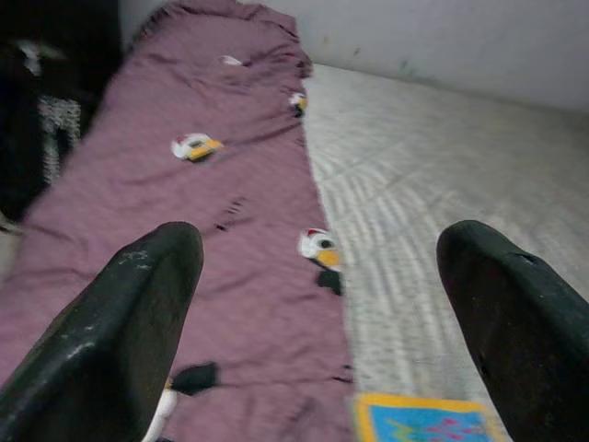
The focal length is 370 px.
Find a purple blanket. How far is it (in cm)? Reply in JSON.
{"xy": [219, 71], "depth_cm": 92.9}
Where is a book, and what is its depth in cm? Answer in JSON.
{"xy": [387, 418], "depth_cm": 39.2}
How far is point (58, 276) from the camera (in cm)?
44.5
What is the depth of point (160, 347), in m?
0.075
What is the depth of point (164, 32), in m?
0.994
